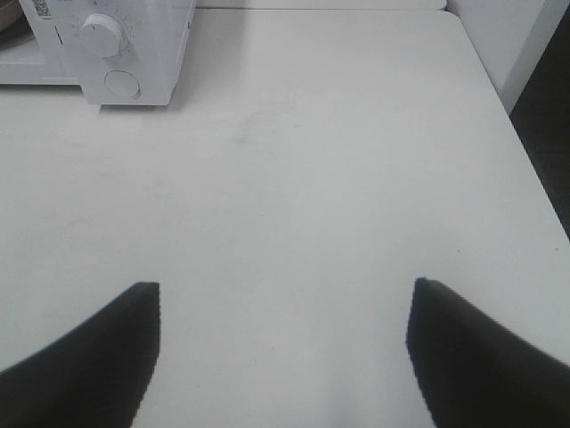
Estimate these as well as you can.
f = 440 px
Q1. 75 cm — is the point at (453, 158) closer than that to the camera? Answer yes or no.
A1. yes

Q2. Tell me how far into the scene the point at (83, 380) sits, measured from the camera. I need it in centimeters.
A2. 7.6 cm

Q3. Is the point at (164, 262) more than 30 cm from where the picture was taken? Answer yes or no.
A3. yes

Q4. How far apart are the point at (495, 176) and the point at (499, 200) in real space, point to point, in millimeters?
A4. 33 mm

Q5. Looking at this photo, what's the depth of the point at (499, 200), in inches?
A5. 17.6 in

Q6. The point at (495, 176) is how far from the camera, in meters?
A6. 0.467 m

